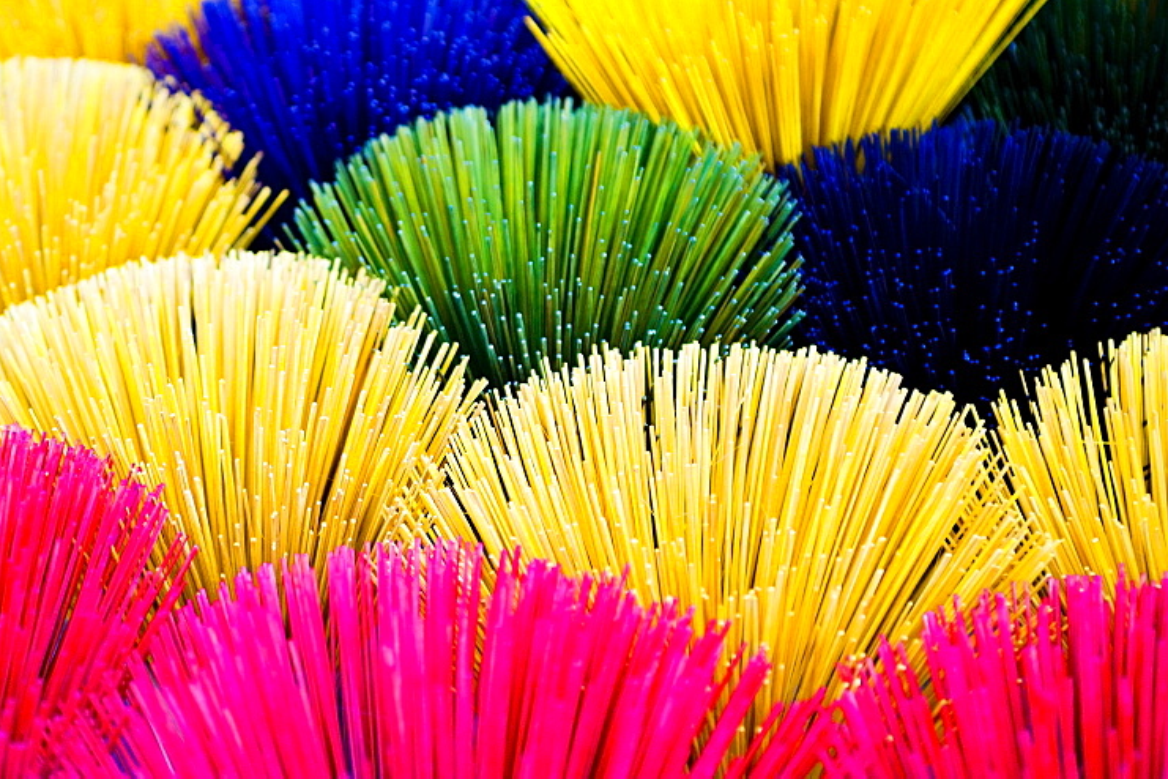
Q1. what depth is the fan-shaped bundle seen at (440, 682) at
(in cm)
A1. 80.3 centimetres.

